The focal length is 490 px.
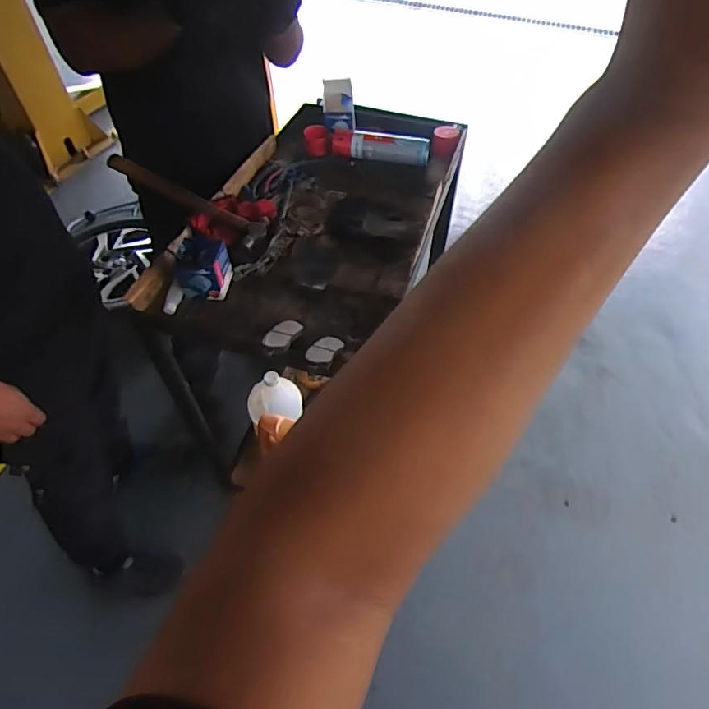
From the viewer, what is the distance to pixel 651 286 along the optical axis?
6.138ft

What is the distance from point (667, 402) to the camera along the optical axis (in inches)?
62.75

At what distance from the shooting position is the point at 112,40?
2.880 feet

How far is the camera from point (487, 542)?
53.85 inches

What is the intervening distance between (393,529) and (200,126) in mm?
1070

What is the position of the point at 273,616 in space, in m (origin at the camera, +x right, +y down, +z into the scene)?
(-0.028, 0.093, 0.184)

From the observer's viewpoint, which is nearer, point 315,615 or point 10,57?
point 315,615

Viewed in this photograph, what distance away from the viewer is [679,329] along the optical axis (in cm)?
174.7

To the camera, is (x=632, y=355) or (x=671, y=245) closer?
(x=632, y=355)

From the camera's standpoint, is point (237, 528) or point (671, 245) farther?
point (671, 245)

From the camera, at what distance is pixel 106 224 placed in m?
1.792

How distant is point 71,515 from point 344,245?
829 mm

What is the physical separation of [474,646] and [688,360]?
1223 millimetres

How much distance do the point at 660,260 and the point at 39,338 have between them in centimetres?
216.6

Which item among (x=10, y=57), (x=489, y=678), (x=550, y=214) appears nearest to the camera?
(x=550, y=214)

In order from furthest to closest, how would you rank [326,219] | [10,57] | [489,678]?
[10,57] → [489,678] → [326,219]

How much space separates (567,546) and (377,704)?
63.0 centimetres

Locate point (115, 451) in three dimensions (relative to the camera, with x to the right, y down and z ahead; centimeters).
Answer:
(-54.0, 21.6, 117.3)

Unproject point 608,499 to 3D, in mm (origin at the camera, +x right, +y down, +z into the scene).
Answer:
(765, 430, 1444)

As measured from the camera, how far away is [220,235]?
91.8 centimetres

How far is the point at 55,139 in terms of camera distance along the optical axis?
2.068 m

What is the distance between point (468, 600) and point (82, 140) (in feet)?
7.666

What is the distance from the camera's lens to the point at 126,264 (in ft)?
5.643
